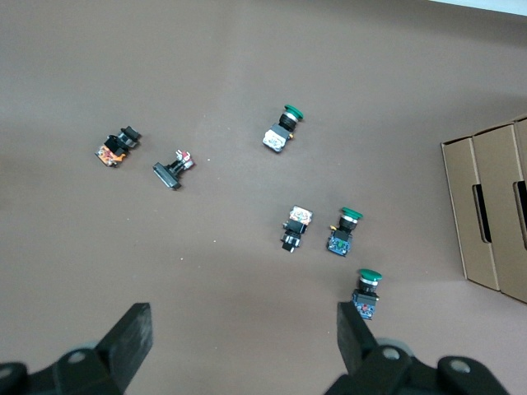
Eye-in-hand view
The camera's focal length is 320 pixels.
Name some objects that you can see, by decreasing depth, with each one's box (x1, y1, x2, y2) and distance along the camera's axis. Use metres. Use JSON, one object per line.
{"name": "green push button switch", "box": [285, 105, 304, 120], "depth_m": 0.539}
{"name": "green push button switch", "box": [342, 207, 363, 220], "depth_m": 0.534}
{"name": "green push button switch", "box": [359, 269, 382, 281], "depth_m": 0.528}
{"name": "cardboard box", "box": [442, 118, 527, 302], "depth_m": 0.443}

